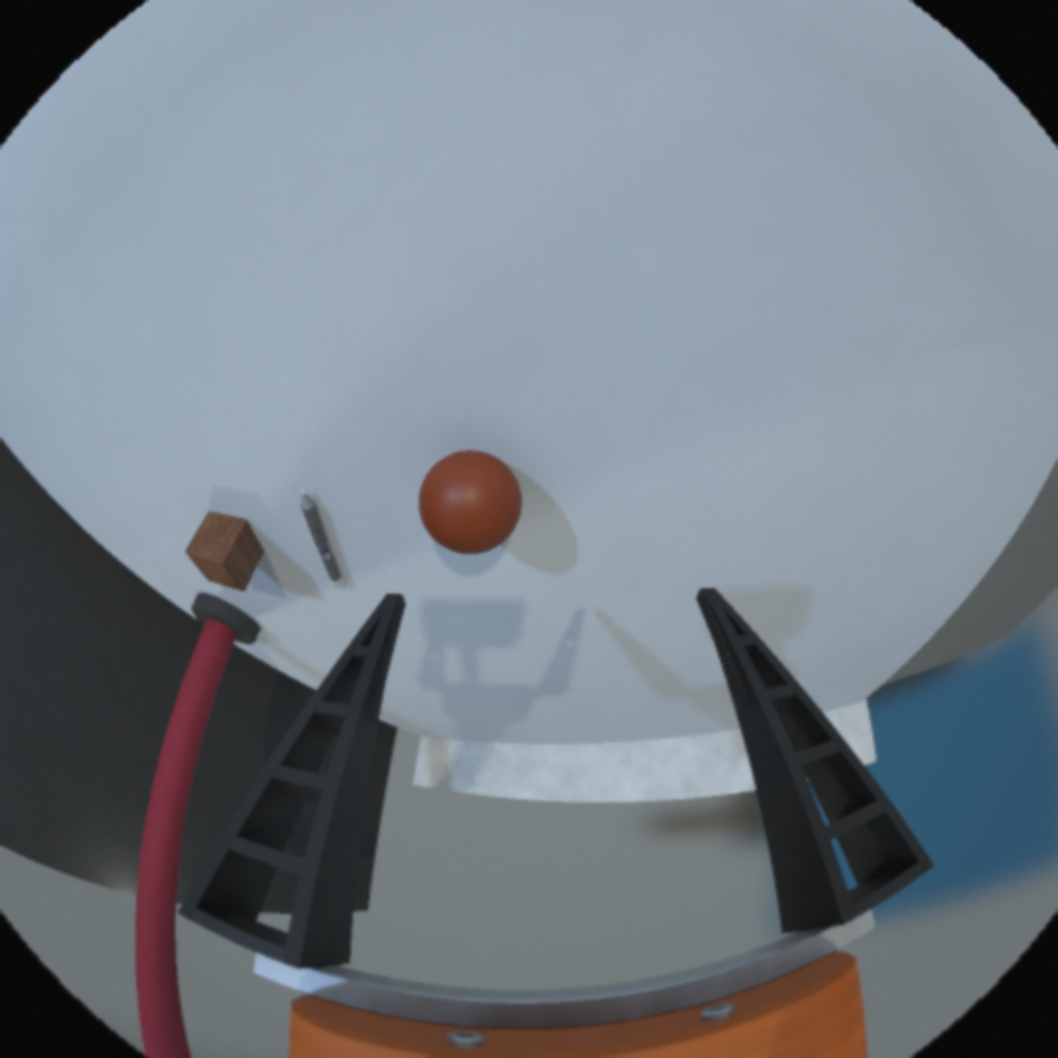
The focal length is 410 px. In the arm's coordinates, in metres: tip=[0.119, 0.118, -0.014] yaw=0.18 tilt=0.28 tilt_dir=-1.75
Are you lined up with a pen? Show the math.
Pen: at (320, 539)
Spot straight below the gripper: (562, 431)
Gap right in the image ≈ -0.139 m
Gap up in the image ≈ -0.077 m
Image right, in the arm's axes = (cos(yaw), sin(yaw)) = (cos(0.18), sin(0.18)) = (0.984, 0.179)
Image up, in the arm's axes = (-sin(yaw), cos(yaw)) = (-0.179, 0.984)
Move = gap right × image right + gap up × image up = -0.139 × (0.984, 0.179) + (-0.077) × (-0.179, 0.984) = (-0.123, -0.101) m
Target = tip + move = (0.119, 0.118) + (-0.123, -0.101) = (-0.004, 0.017) m
Distance to move = √((-0.123)² + (-0.101)²) = 0.159 m
Lined up (within 0.02 m)? 0.159 ≥ 0.02, so no
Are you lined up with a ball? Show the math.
Ball: at (469, 501)
Spot straight below the gripper: (562, 431)
Gap right in the image ≈ -0.032 m
Gap up in the image ≈ -0.006 m
Image right, in the arm's axes = (cos(yaw), sin(yaw)) = (cos(0.18), sin(0.18)) = (0.984, 0.179)
Image up, in the arm's axes = (-sin(yaw), cos(yaw)) = (-0.179, 0.984)
Move = gap right × image right + gap up × image up = -0.032 × (0.984, 0.179) + (-0.006) × (-0.179, 0.984) = (-0.030, -0.012) m
Target = tip + move = (0.119, 0.118) + (-0.030, -0.012) = (0.089, 0.106) m
Distance to move = √((-0.030)² + (-0.012)²) = 0.032 m
Lined up (within 0.02 m)? 0.032 ≥ 0.02, so no
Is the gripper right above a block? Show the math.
Block: at (225, 550)
Spot straight below the gripper: (562, 431)
Gap right in the image ≈ -0.205 m
Gap up in the image ≈ -0.070 m
Image right, in the arm's axes = (cos(yaw), sin(yaw)) = (cos(0.18), sin(0.18)) = (0.984, 0.179)
Image up, in the arm's axes = (-sin(yaw), cos(yaw)) = (-0.179, 0.984)
Move = gap right × image right + gap up × image up = -0.205 × (0.984, 0.179) + (-0.070) × (-0.179, 0.984) = (-0.189, -0.106) m
Target = tip + move = (0.119, 0.118) + (-0.189, -0.106) = (-0.070, 0.012) m
Distance to move = √((-0.189)² + (-0.106)²) = 0.217 m
Lined up (within 0.02 m)? 0.217 ≥ 0.02, so no
